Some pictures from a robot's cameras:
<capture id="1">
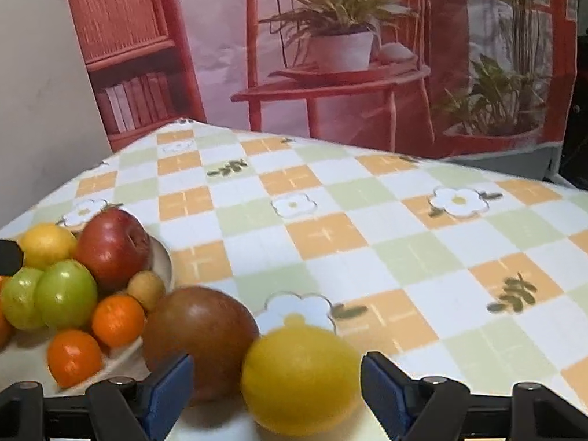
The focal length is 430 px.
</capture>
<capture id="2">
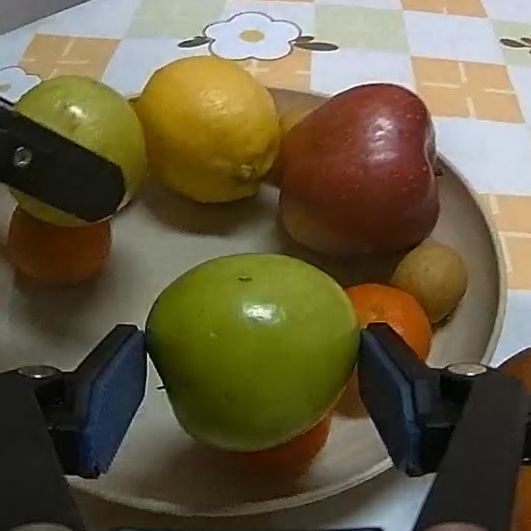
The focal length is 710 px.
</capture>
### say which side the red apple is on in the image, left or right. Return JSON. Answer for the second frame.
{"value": "right"}

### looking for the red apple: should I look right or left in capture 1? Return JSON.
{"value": "left"}

